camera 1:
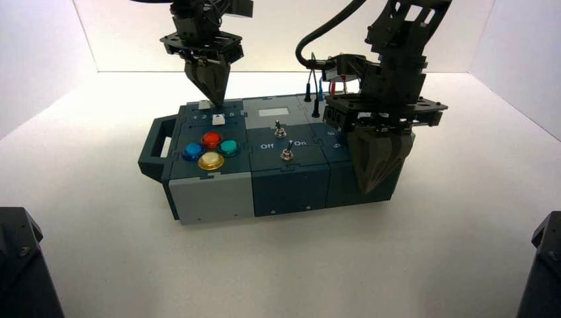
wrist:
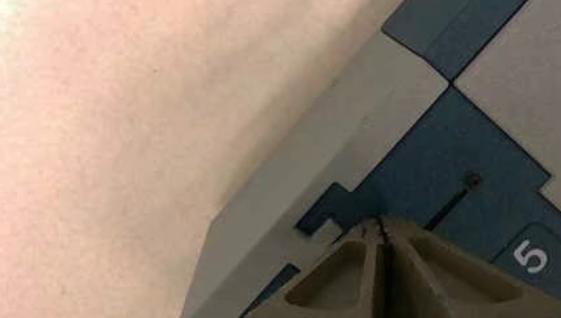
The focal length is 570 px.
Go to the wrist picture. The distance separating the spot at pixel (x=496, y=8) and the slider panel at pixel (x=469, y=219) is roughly 2.1 inches.
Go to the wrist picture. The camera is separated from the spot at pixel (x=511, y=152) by 5.6 inches.
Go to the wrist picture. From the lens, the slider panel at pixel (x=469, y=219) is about 5.7 inches away.
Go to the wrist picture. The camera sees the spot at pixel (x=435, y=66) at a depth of 5.4 inches.
